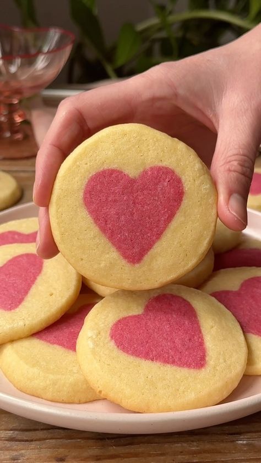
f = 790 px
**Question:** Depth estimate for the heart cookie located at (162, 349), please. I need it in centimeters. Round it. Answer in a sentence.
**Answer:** The heart cookie located at (162, 349) is at a depth of 37 cm.

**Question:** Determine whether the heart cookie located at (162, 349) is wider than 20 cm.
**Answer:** no

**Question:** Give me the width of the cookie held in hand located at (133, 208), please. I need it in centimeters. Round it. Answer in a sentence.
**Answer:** Measured across, the cookie held in hand located at (133, 208) comes to 8 cm.

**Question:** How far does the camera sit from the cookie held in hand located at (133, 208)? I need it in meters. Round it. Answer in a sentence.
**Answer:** From the lens, the cookie held in hand located at (133, 208) is about 0.37 m away.

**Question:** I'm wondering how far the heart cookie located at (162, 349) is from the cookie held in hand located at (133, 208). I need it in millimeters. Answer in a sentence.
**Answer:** Measured in 3D, the distance from the cookie held in hand located at (133, 208) to the heart cookie located at (162, 349) is 67 mm.

